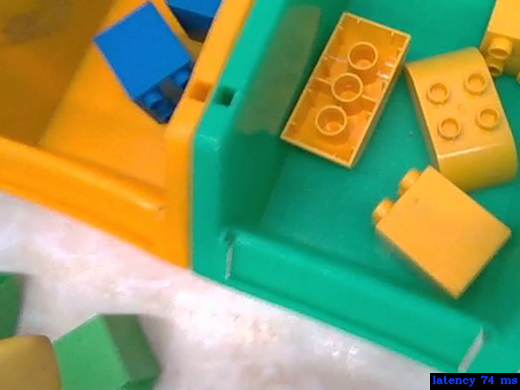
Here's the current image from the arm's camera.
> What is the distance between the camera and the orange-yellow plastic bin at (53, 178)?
21.1cm from the camera.
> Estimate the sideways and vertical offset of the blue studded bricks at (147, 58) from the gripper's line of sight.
Shift it 7.0cm left and 1.4cm up.
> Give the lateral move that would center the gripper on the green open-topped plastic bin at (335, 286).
About 0.9cm right, I think.
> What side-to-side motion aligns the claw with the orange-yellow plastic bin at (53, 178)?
Maybe 10.3cm left.
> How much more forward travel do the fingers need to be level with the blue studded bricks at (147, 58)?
Still 15.8cm.
